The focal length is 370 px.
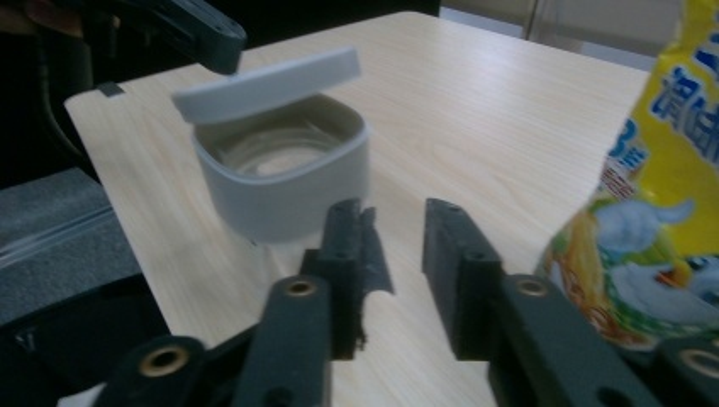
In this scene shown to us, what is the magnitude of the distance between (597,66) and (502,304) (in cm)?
54.3

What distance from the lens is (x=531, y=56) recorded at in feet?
1.691

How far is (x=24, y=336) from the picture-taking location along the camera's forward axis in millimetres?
268

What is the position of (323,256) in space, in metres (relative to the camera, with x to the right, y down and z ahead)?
(-0.008, 0.011, 0.079)

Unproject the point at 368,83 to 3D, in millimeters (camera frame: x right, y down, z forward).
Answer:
(12, -148, 456)

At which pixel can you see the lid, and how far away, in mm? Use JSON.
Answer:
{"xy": [267, 80], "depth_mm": 192}

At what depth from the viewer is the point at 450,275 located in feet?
0.264

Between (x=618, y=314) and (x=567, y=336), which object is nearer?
(x=567, y=336)

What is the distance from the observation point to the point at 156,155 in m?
0.349

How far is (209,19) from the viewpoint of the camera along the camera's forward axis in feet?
0.614

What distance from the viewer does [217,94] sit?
0.182 m

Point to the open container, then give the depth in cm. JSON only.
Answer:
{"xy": [284, 182], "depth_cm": 14.1}

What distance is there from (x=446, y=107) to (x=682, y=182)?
27.9 centimetres

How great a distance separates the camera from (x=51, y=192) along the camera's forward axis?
128.0 centimetres

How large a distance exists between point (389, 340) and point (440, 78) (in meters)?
0.359

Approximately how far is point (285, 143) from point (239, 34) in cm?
6.0

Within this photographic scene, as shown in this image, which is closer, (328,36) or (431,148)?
(431,148)

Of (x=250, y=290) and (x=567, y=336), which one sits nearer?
(x=567, y=336)

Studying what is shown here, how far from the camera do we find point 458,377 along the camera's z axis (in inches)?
7.33
